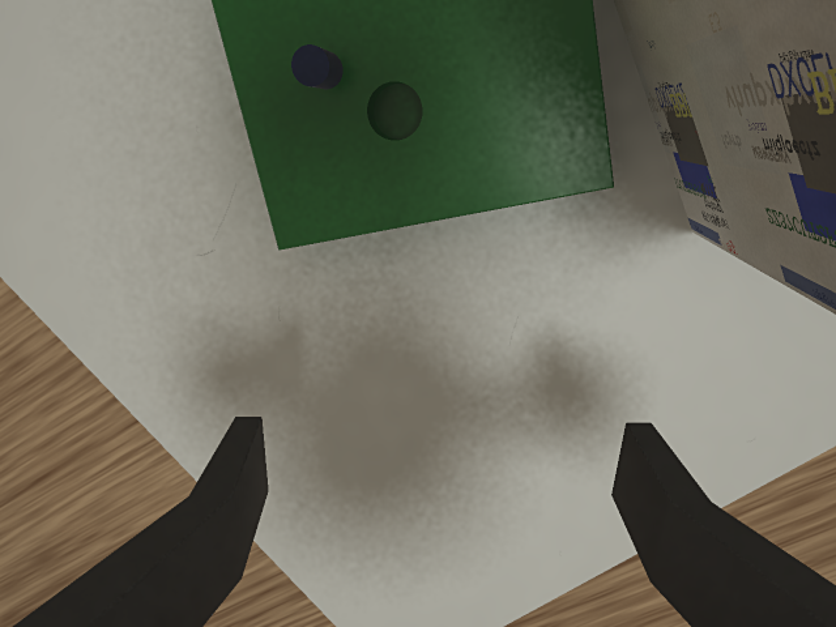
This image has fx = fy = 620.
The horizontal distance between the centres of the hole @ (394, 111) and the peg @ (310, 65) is 22 mm.
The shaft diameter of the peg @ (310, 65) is 10 mm.
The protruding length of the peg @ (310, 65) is 14 mm.
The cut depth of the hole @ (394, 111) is 9 mm.
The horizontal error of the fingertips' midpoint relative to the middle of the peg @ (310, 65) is 94 mm.
